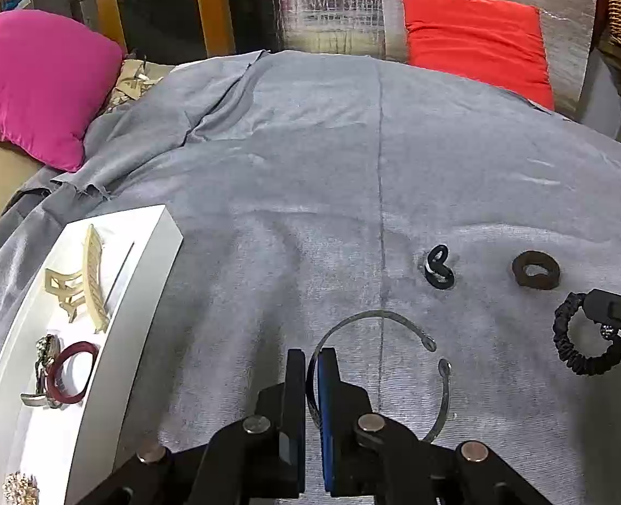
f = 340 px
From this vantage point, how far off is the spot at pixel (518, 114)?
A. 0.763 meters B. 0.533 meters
B.
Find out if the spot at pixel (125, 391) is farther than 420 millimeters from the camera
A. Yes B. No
B.
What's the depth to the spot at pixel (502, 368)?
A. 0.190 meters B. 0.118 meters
A.
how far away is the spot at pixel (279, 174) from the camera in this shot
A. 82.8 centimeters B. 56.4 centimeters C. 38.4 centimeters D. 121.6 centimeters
C.
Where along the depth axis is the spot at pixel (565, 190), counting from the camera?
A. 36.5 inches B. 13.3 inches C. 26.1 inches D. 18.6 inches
B.
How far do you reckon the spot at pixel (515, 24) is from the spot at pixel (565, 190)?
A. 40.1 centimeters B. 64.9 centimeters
B.
